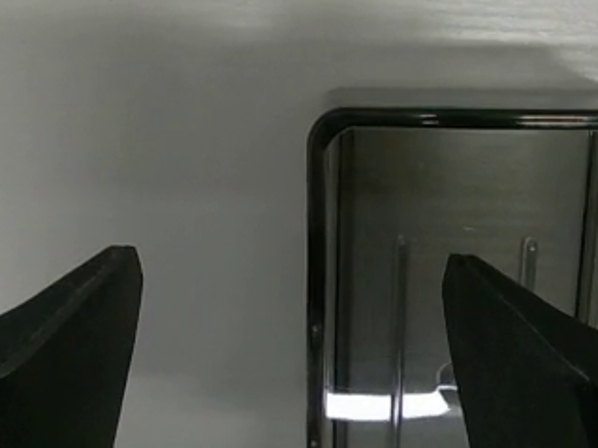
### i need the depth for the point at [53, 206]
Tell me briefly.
Roughly 18.5 centimeters from the viewpoint.

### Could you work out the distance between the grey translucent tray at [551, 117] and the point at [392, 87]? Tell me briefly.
approx 3.8 centimeters

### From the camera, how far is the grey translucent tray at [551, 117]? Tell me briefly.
Approximately 17.1 centimeters.

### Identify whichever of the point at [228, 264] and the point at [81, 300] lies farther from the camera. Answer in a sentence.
The point at [228, 264] is deeper.

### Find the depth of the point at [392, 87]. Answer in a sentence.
I'd estimate 17.6 centimeters.

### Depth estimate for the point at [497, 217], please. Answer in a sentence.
I'd say 18.1 centimeters.

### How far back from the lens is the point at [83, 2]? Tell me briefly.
About 17.1 centimeters.

